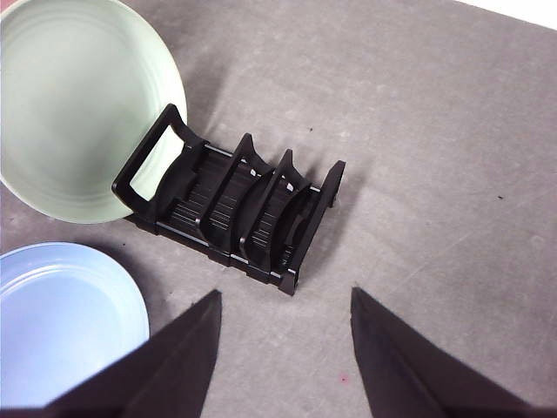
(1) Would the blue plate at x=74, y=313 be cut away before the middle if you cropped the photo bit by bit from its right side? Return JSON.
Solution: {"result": "no"}
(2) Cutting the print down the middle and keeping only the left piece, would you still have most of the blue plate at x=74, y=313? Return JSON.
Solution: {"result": "yes"}
